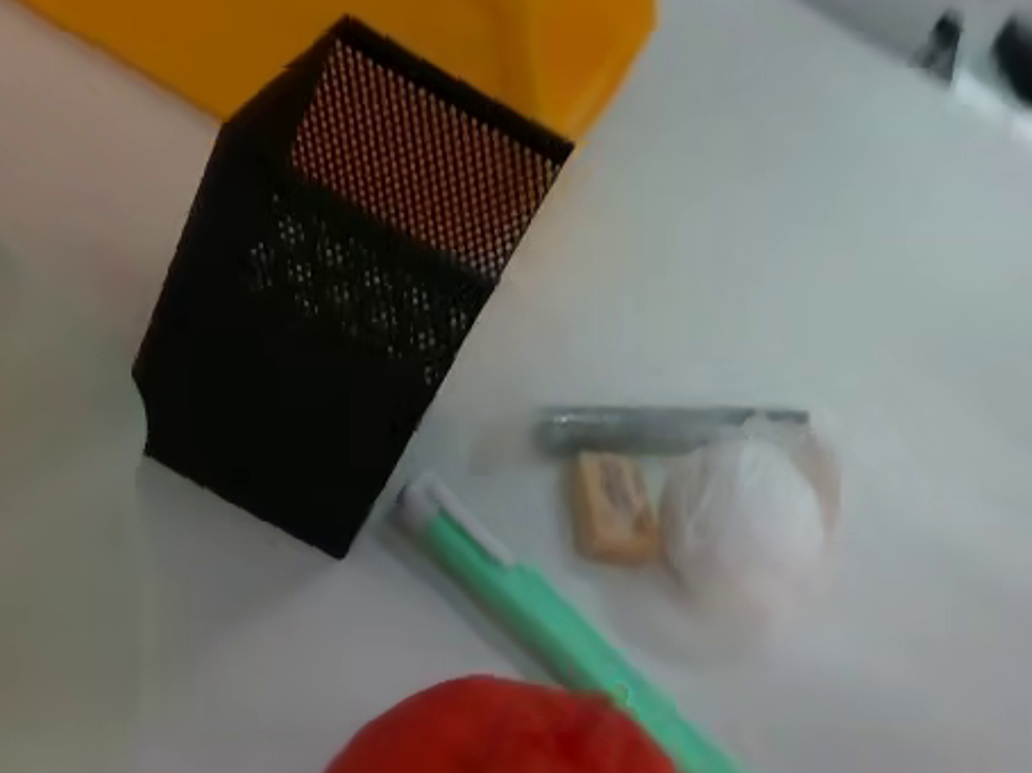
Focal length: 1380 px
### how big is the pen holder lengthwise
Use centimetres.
Approximately 12.6 centimeters.

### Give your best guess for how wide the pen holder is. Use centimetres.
About 6.9 centimeters.

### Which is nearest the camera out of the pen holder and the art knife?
It's the pen holder.

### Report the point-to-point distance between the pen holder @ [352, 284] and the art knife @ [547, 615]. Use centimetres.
Around 11.6 centimeters.

